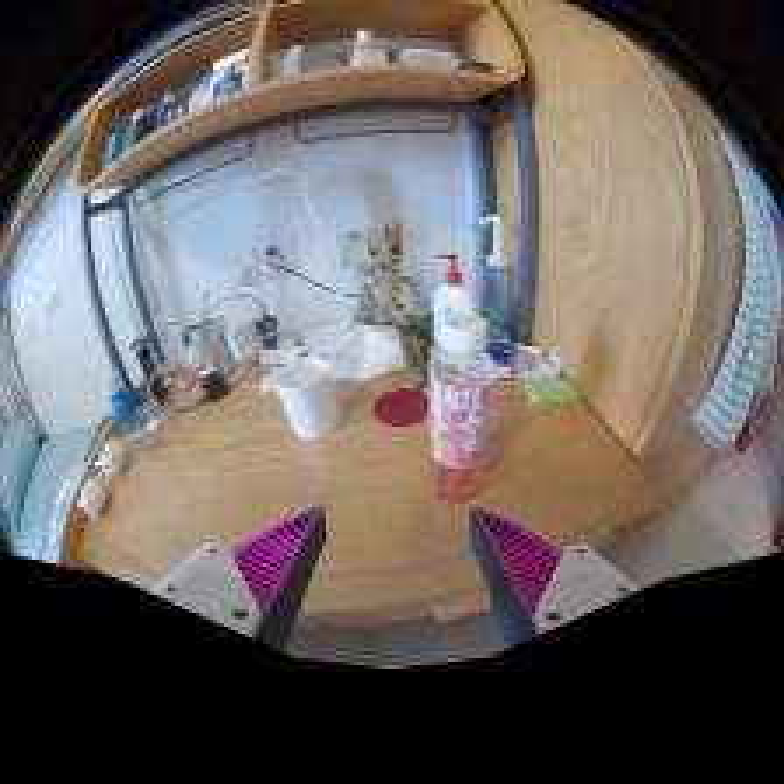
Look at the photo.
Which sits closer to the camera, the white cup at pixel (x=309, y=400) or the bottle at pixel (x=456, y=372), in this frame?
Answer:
bottle
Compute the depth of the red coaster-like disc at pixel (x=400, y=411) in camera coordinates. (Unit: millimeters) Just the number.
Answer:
448
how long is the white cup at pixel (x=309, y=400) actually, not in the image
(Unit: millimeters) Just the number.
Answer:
119
